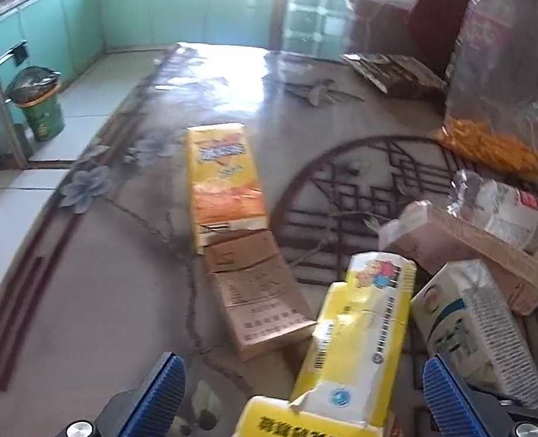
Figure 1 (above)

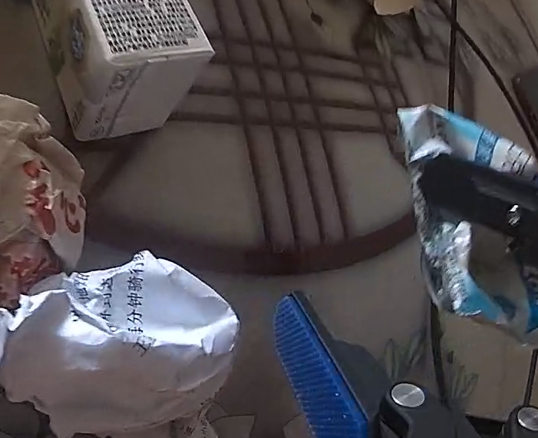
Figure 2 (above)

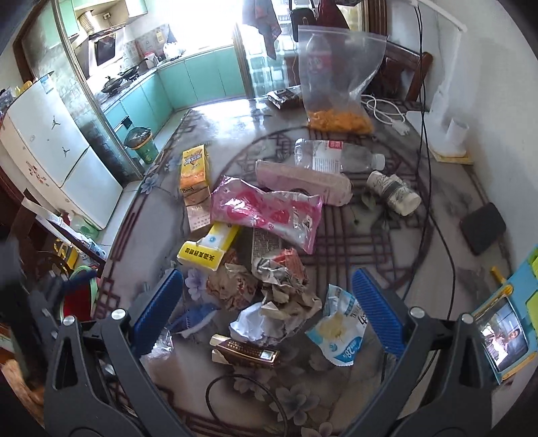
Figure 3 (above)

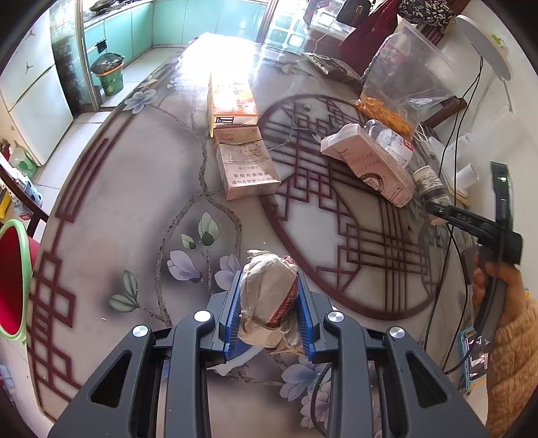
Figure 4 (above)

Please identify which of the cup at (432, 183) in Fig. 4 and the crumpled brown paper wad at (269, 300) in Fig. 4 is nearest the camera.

the crumpled brown paper wad

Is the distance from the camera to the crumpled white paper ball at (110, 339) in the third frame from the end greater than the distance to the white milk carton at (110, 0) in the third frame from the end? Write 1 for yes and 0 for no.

0

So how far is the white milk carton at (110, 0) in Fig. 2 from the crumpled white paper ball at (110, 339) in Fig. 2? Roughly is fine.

about 10 cm

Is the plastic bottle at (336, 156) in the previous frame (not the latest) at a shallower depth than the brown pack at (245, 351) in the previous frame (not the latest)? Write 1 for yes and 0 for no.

0

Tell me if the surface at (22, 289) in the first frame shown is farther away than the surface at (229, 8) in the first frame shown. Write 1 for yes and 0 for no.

0

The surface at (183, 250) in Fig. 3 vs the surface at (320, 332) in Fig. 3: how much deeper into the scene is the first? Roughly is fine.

about 7 cm

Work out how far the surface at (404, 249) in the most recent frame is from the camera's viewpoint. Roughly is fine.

about 26 cm

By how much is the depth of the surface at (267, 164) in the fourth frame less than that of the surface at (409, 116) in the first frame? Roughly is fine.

26 cm

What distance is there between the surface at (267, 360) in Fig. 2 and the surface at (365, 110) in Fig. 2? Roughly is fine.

about 14 cm

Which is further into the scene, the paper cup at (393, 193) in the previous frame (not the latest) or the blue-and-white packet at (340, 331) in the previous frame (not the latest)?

the paper cup

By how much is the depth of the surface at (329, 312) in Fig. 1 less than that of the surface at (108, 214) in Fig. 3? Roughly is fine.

127 cm

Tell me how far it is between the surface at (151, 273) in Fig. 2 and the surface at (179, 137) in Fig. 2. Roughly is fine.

about 9 cm

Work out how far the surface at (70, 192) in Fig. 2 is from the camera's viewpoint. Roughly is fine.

about 12 cm

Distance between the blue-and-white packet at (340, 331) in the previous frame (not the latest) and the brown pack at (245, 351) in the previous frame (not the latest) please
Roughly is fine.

about 12 cm

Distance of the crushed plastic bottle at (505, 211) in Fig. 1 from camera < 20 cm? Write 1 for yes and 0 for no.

0

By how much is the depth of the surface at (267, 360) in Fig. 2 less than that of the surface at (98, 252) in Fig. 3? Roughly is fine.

49 cm

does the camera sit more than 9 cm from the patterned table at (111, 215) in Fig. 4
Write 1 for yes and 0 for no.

1

